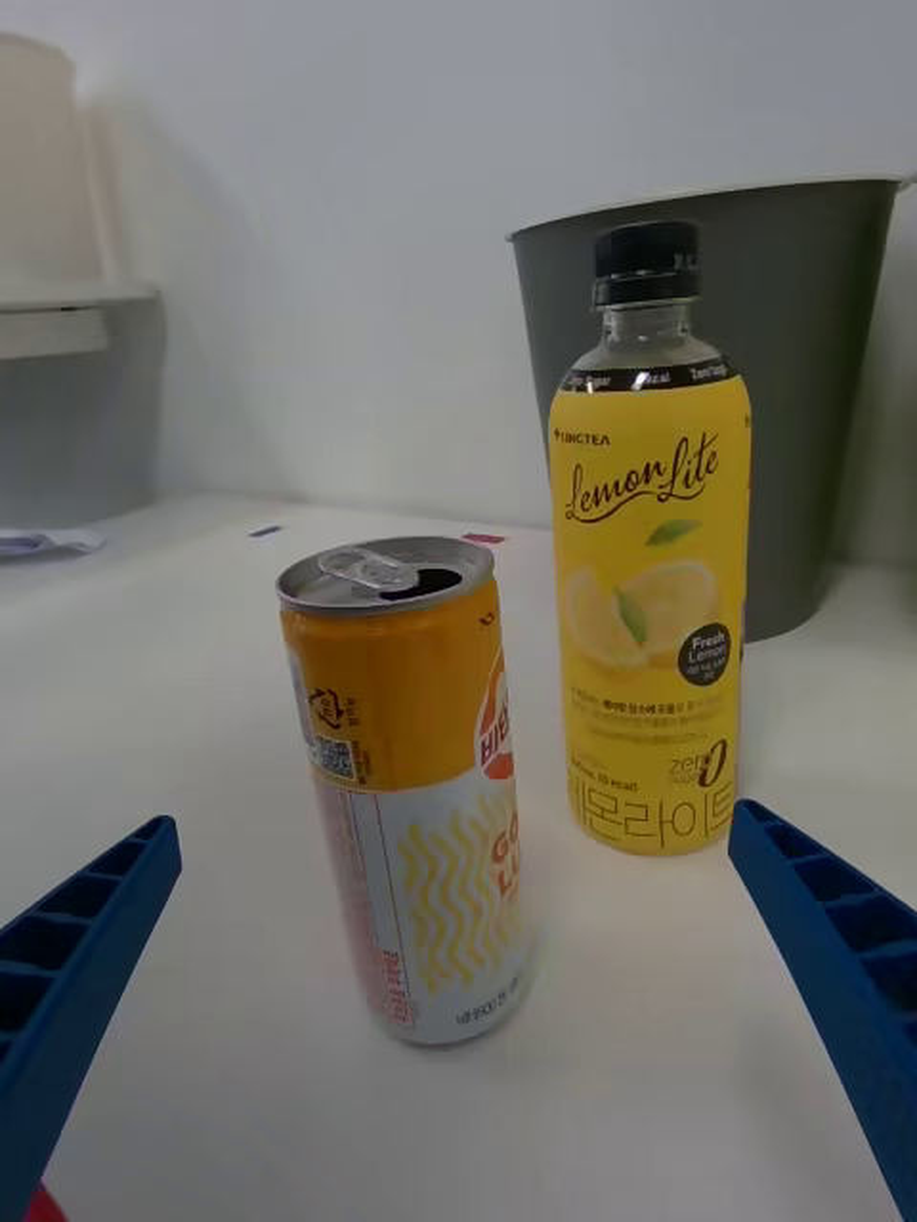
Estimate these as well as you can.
Q: I'd like to know which is nearer the camera: the yellow plastic bottle located at x=652, y=596 or the small orange-yellow can located at x=409, y=783.
A: For the yellow plastic bottle located at x=652, y=596 versus the small orange-yellow can located at x=409, y=783, closer to the camera is the small orange-yellow can.
Q: What length does the small orange-yellow can located at x=409, y=783 have?
A: From one end to the other, the small orange-yellow can located at x=409, y=783 is roughly 0.138 metres.
Q: Find the true width of the small orange-yellow can located at x=409, y=783.
A: From the image, the width of the small orange-yellow can located at x=409, y=783 is estimated at 0.050 metres.
Q: I need the actual distance from the small orange-yellow can located at x=409, y=783 to the yellow plastic bottle located at x=652, y=596, not the on-screen one.
A: The distance separating the small orange-yellow can located at x=409, y=783 and the yellow plastic bottle located at x=652, y=596 is roughly 0.103 metres.
Q: Depth to the gray bin located at x=805, y=373, please.
A: The image puts the gray bin located at x=805, y=373 at a depth of 0.361 metres.
